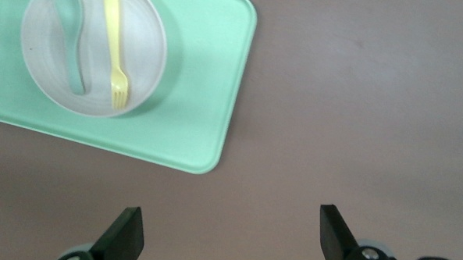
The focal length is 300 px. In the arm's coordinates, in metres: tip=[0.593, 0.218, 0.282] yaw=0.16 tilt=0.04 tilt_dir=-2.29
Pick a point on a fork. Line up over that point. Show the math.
Fork: pixel (112, 1)
Going straight down, the gripper lands at: (249, 114)
Error right in the picture ≈ -0.186 m
Error up in the picture ≈ 0.159 m
Picture right, in the arm's axes = (cos(yaw), sin(yaw)) = (cos(0.16), sin(0.16)) = (0.987, 0.159)
Picture up, in the arm's axes = (-sin(yaw), cos(yaw)) = (-0.159, 0.987)
Move = error right × picture right + error up × picture up = -0.186 × (0.987, 0.159) + 0.159 × (-0.159, 0.987) = (-0.209, 0.127) m
New position = tip + move = (0.593, 0.218) + (-0.209, 0.127) = (0.384, 0.345) m
Length of the move = √((-0.209)² + 0.127²) = 0.245 m
Lined up already (within 0.02 m)? 0.245 ≥ 0.02, so no
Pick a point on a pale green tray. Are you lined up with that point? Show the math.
Pale green tray: pixel (177, 130)
Going straight down, the gripper lands at: (249, 114)
Error right in the picture ≈ -0.106 m
Error up in the picture ≈ -0.024 m
Picture right, in the arm's axes = (cos(yaw), sin(yaw)) = (cos(0.16), sin(0.16)) = (0.987, 0.159)
Picture up, in the arm's axes = (-sin(yaw), cos(yaw)) = (-0.159, 0.987)
Move = error right × picture right + error up × picture up = -0.106 × (0.987, 0.159) + (-0.024) × (-0.159, 0.987) = (-0.101, -0.041) m
New position = tip + move = (0.593, 0.218) + (-0.101, -0.041) = (0.492, 0.177) m
Length of the move = √((-0.101)² + (-0.041)²) = 0.109 m
Lined up (within 0.02 m)? 0.109 ≥ 0.02, so no
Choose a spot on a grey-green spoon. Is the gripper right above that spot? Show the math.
Grey-green spoon: pixel (68, 2)
Going straight down, the gripper lands at: (249, 114)
Error right in the picture ≈ -0.242 m
Error up in the picture ≈ 0.158 m
Picture right, in the arm's axes = (cos(yaw), sin(yaw)) = (cos(0.16), sin(0.16)) = (0.987, 0.159)
Picture up, in the arm's axes = (-sin(yaw), cos(yaw)) = (-0.159, 0.987)
Move = error right × picture right + error up × picture up = -0.242 × (0.987, 0.159) + 0.158 × (-0.159, 0.987) = (-0.264, 0.117) m
New position = tip + move = (0.593, 0.218) + (-0.264, 0.117) = (0.329, 0.335) m
Length of the move = √((-0.264)² + 0.117²) = 0.289 m
Lined up (within 0.02 m)? 0.289 ≥ 0.02, so no
